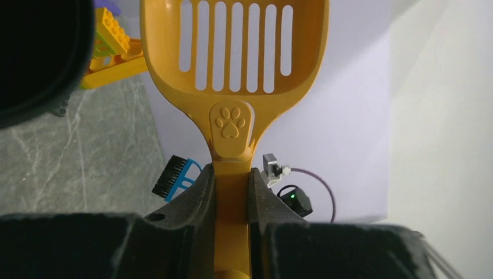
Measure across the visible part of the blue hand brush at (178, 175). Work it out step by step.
True size ~ 9.9 cm
Opposite edges: (164, 198), (189, 159)
Size in pixels = sqrt((189 - 164)**2 + (198 - 159)**2) = 46 px
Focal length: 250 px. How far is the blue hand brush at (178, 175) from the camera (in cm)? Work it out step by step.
Distance = focal length * true size / size in pixels = 250 * 9.9 / 46 = 53.8 cm
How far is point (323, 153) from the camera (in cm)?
95.8
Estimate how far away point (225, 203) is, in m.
0.09
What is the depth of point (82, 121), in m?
0.54
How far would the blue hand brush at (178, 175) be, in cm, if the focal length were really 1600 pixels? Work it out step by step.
Distance = focal length * true size / size in pixels = 1600 * 9.9 / 46 = 344.3 cm
